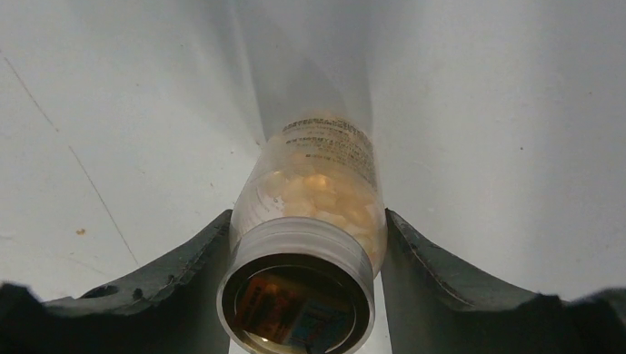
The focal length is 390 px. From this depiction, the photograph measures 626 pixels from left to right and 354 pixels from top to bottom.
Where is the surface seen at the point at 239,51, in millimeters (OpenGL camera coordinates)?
(-32, 55, -171)

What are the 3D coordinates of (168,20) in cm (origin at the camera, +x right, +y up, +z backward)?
(-6.2, 6.8, -16.7)

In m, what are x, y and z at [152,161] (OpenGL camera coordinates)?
(-0.079, 0.008, -0.192)

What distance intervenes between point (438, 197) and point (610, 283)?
11.0cm

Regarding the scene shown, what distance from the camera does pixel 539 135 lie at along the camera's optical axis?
0.590ft

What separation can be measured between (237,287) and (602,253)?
0.198 metres

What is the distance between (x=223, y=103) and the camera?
0.180m

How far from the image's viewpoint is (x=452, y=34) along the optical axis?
0.165m

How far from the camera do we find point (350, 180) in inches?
5.03

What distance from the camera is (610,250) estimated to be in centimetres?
20.1

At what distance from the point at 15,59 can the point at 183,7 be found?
8.4 centimetres

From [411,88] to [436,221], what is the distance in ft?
0.229

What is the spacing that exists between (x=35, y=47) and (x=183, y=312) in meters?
0.161

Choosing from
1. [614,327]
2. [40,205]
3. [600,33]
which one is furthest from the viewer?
[40,205]

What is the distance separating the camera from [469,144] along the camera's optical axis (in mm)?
183

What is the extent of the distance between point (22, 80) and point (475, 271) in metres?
0.206

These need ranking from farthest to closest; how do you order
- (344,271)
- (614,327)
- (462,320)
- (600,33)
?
1. (600,33)
2. (344,271)
3. (462,320)
4. (614,327)

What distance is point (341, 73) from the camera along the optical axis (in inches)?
6.80

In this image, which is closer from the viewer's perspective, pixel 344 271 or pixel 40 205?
pixel 344 271

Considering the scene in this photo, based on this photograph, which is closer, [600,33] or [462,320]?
[462,320]

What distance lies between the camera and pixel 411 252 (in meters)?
0.101

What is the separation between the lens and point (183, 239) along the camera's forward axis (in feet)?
0.685
